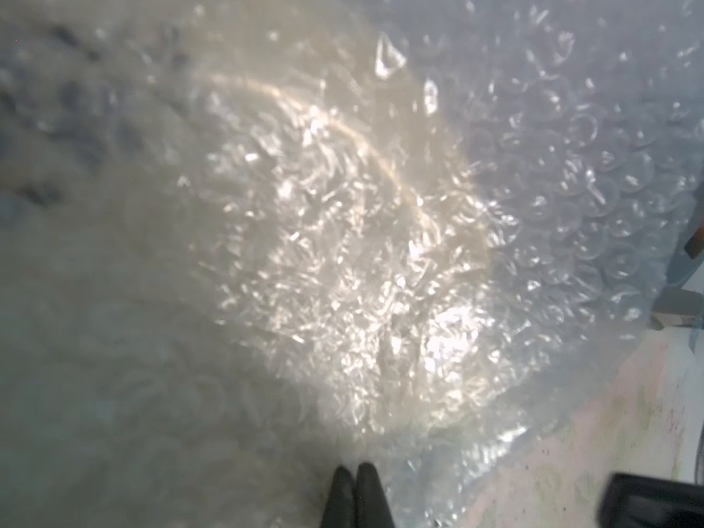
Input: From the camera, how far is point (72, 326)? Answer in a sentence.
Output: Seen from the camera, point (72, 326) lies at a depth of 66 millimeters.
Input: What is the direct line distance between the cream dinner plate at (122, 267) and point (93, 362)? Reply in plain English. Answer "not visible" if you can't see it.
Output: Straight-line distance, the cream dinner plate at (122, 267) to point (93, 362): 18 millimeters.
